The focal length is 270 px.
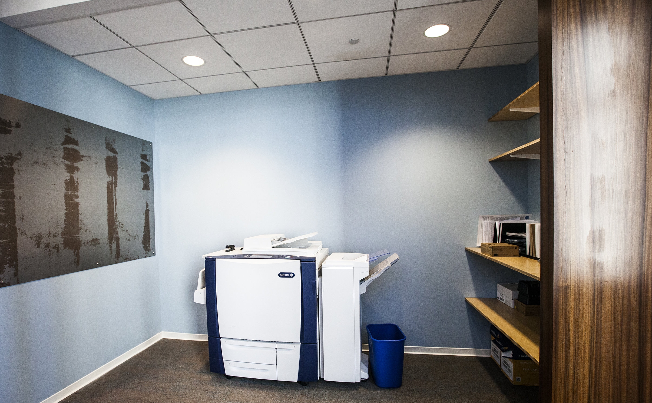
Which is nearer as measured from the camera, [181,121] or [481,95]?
[481,95]

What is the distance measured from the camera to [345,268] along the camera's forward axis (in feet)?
6.28

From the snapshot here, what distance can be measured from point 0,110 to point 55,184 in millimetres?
502

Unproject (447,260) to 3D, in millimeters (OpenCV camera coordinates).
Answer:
(1061, 515, 2377)

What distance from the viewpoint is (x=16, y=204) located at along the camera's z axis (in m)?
1.67

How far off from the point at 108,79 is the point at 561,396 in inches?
132

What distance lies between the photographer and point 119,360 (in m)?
2.31

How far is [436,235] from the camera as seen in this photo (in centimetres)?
240

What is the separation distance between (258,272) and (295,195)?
34.2 inches

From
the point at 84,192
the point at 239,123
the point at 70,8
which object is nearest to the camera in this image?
the point at 70,8

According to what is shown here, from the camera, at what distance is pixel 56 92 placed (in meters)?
1.93

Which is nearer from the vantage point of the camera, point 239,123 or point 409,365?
point 409,365

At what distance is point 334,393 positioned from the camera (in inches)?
75.4

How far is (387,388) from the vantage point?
1947 millimetres

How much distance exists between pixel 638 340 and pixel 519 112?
188 centimetres

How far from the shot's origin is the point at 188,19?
165 cm

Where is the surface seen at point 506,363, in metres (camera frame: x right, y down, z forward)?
(1.34, 1.20, 2.01)

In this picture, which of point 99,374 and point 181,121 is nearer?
point 99,374

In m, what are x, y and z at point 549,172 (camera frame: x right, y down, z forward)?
(0.62, -0.08, 0.75)

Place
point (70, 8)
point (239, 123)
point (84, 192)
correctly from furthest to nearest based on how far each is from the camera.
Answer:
point (239, 123), point (84, 192), point (70, 8)

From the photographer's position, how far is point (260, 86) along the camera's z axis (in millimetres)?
2619

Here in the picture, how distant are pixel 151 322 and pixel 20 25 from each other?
8.17ft

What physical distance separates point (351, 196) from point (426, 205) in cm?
68
